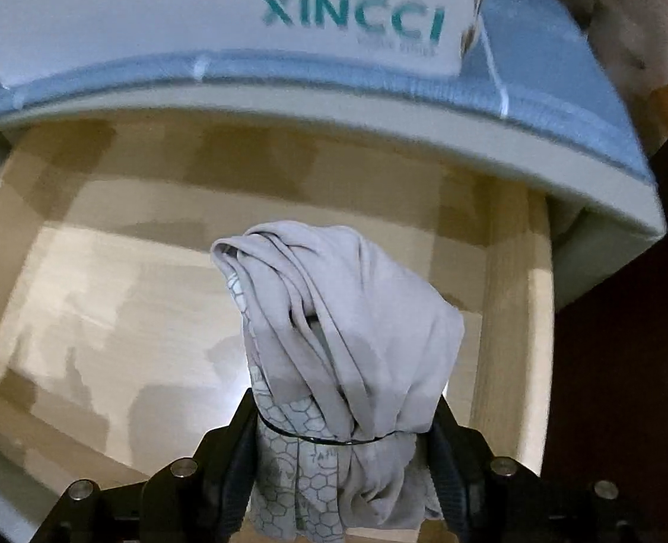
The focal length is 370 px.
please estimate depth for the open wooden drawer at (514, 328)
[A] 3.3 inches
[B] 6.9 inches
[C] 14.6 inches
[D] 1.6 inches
B
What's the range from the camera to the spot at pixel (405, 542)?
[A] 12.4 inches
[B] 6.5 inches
B
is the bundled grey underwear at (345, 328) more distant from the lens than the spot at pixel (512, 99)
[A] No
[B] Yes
A
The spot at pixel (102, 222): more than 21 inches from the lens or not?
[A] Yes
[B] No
B
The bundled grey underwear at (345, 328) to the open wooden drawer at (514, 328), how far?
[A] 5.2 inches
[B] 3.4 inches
A
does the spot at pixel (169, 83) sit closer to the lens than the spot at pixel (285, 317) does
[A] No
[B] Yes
A
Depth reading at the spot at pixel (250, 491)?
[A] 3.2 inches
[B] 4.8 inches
A
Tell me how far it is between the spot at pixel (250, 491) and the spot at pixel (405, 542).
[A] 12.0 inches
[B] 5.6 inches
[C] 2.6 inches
B
